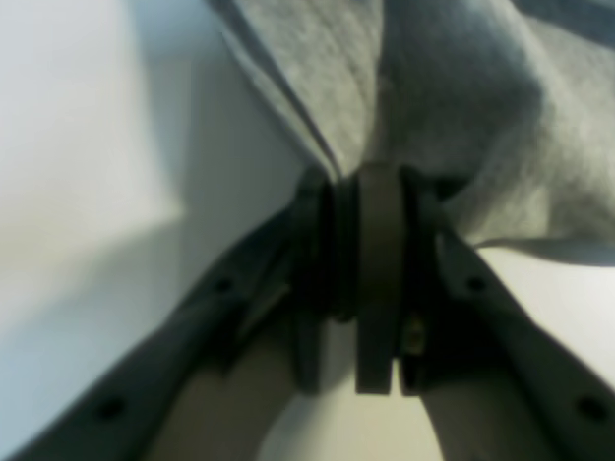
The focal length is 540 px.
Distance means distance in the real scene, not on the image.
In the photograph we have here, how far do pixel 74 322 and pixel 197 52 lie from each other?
0.07m

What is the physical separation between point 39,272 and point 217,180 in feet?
0.15

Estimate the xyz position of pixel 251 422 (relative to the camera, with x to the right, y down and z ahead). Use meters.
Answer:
(-0.009, 0.031, 0.088)

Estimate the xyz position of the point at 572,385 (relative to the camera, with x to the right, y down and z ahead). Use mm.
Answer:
(33, 19, 63)

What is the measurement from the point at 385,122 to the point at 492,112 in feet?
0.08

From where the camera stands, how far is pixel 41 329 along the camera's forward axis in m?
0.12

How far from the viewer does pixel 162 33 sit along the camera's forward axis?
0.14 m

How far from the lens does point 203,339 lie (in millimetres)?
74

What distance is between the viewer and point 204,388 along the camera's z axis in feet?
0.23

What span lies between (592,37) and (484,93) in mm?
44

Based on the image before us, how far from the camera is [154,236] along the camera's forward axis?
0.420 feet

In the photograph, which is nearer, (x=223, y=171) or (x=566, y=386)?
(x=566, y=386)

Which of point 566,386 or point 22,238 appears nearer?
point 566,386

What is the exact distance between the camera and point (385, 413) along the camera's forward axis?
0.13 metres

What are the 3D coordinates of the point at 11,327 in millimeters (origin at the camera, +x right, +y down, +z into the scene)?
(-64, 21, 124)

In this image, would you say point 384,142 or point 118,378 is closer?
point 118,378

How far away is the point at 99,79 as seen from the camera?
13.4 cm

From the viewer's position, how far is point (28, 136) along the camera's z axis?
131mm

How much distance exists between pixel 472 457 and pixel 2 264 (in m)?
0.11

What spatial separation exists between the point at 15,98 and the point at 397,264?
9.9 centimetres

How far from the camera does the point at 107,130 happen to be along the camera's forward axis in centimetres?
13.2
